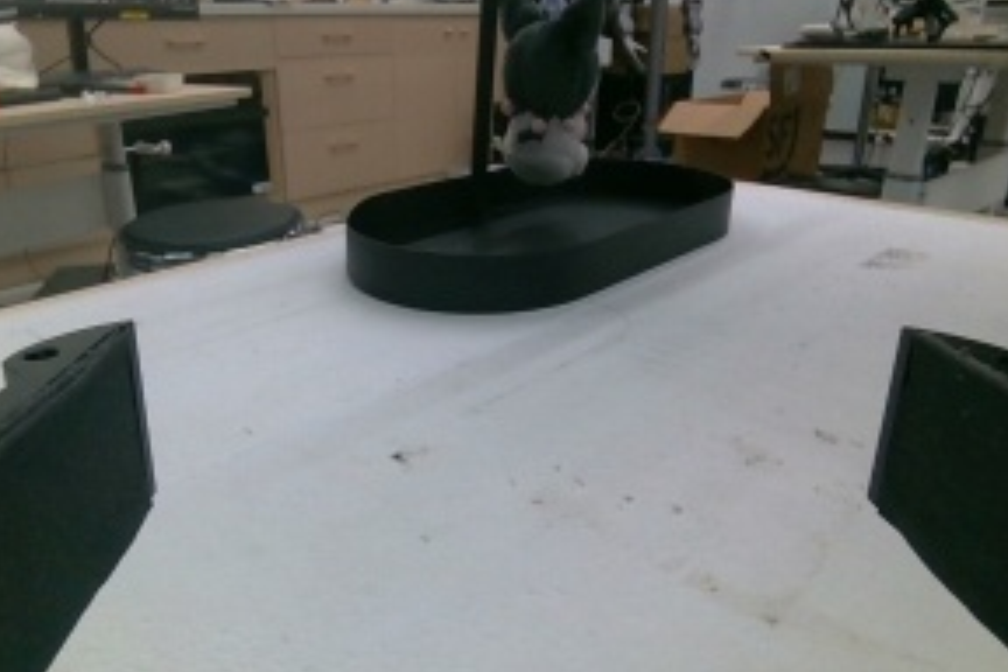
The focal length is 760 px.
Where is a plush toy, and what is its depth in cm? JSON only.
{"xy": [551, 75], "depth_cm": 47.8}
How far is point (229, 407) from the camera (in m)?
0.29
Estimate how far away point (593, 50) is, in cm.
47.1
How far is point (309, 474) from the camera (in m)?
0.24
